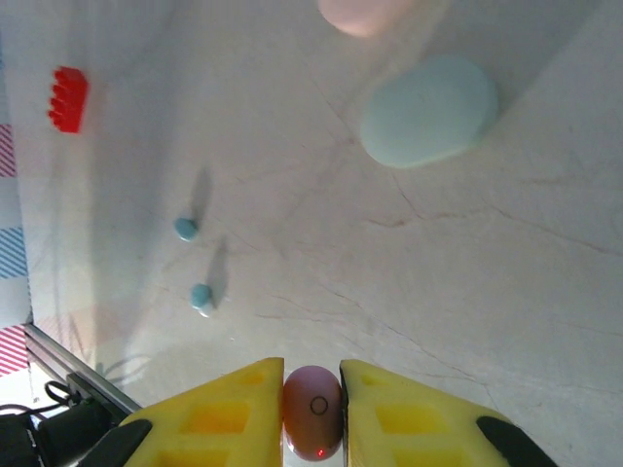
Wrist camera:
Prompt: Say whether the spot at pixel 58,222 is located less than 0.8m from the camera that shot this.
Response: yes

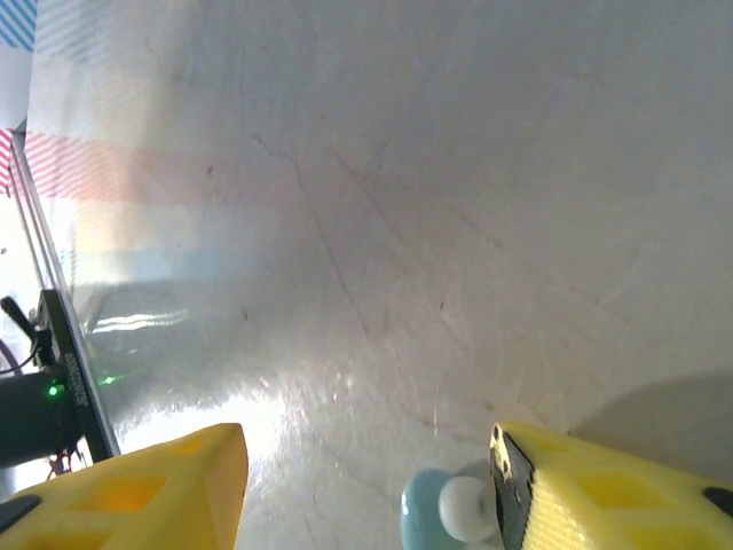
Prompt: Say whether the spot at pixel 320,189 is located less than 0.054m from the camera that shot this.
Response: no

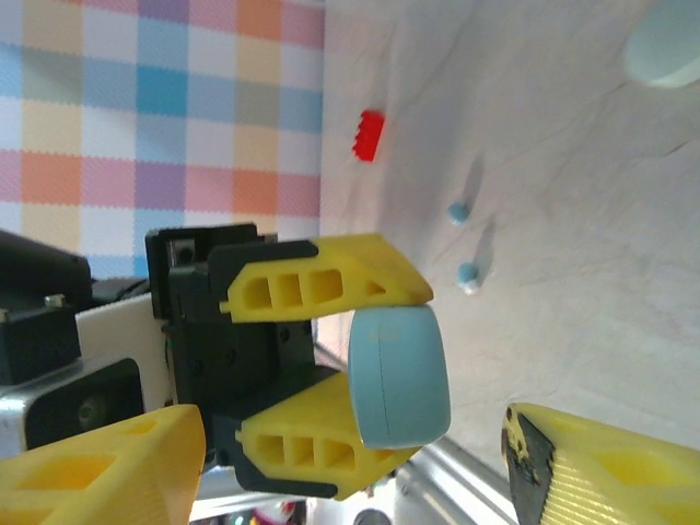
Prompt: Say whether the spot at pixel 697,252 is located less than 0.1m from the camera that shot this.
Response: no

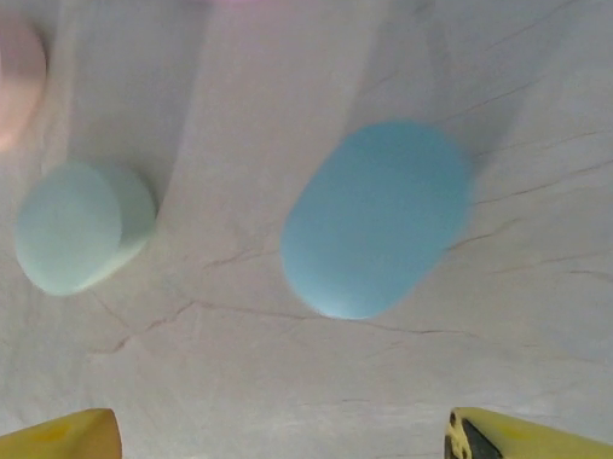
Prompt: Say whether the spot at pixel 536,225 is located less than 0.06m from the camera that shot this.
Response: no

